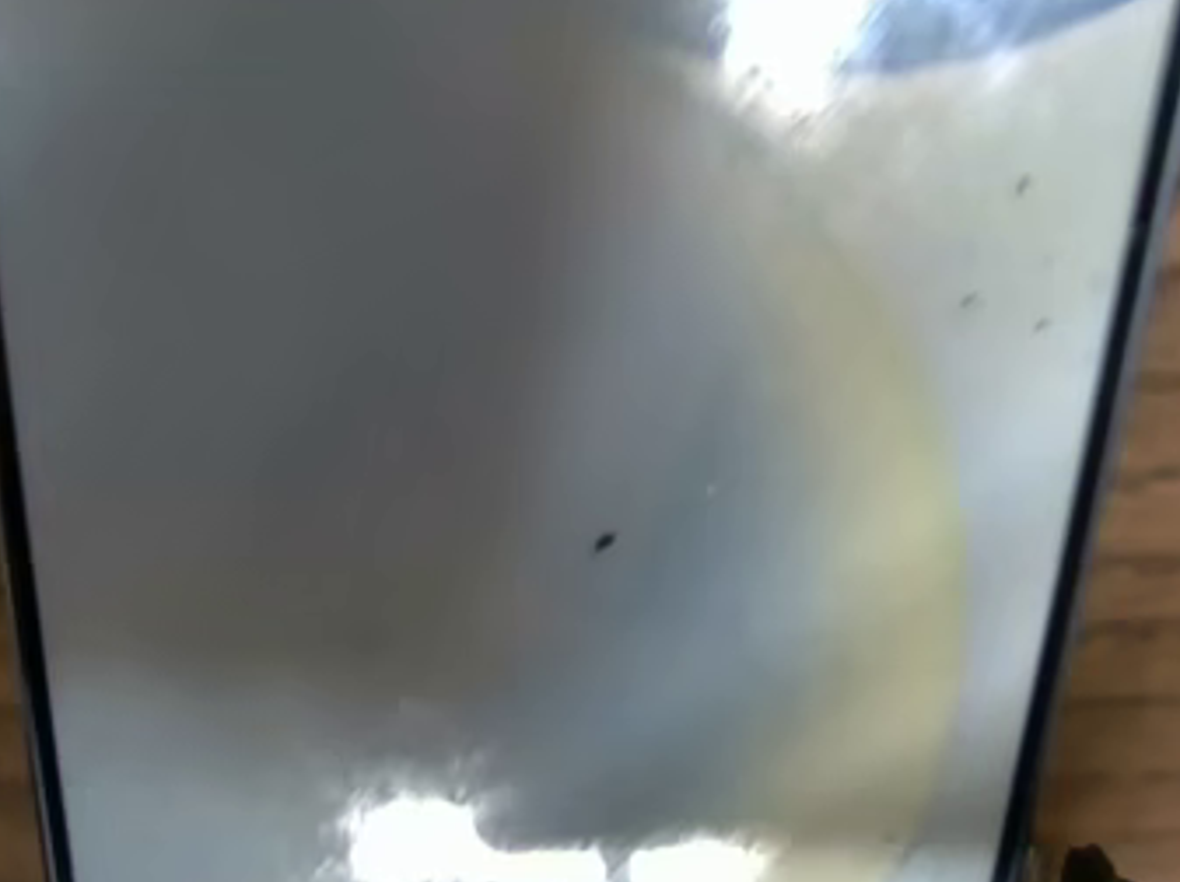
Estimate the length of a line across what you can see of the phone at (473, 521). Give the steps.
Actual size ≈ 7.9 cm
Endpoints: (1, 521), (1090, 521)
Size in the image = 1090 − 1 = 1089 px
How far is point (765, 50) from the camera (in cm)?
6.9
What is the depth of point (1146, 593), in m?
0.091
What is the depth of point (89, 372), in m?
0.076
